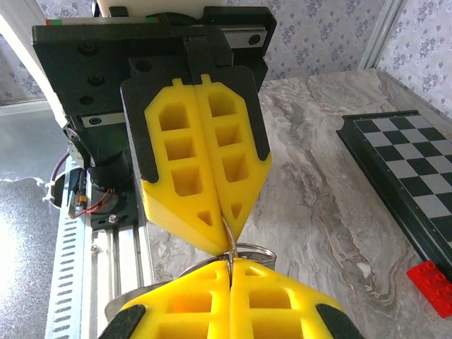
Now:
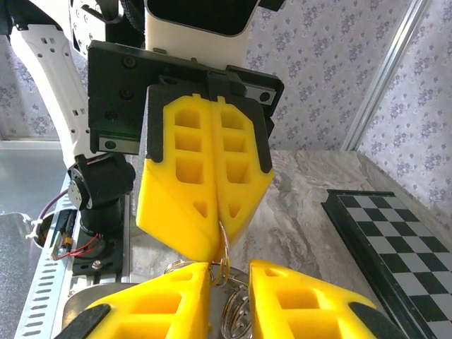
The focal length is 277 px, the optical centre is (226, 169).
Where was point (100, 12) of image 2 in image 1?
out of view
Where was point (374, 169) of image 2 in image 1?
[396, 86]
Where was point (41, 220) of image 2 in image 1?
[53, 182]
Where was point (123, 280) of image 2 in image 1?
[140, 232]
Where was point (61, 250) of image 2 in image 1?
[77, 208]
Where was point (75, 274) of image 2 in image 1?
[94, 229]
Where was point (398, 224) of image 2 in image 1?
[422, 145]
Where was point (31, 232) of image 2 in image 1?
[46, 194]
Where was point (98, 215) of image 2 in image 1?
[105, 170]
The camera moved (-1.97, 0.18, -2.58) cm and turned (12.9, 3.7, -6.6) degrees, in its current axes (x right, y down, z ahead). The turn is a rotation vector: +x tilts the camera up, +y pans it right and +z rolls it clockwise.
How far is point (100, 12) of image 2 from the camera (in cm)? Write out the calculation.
Same point in image 1: out of view, so can't triangulate
Estimated depth ≈ 22.4 cm
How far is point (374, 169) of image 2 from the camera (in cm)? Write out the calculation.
Same point in image 1: (396, 86)
Lens distortion: small
Corrected for the turn = (396, 86) rotated by (-12.9, -3.7, 6.6) degrees = (372, 170)
Shift in x = 372 − 374 = -2 px, too small to triangulate
Estimated depth ≈ 83.0 cm
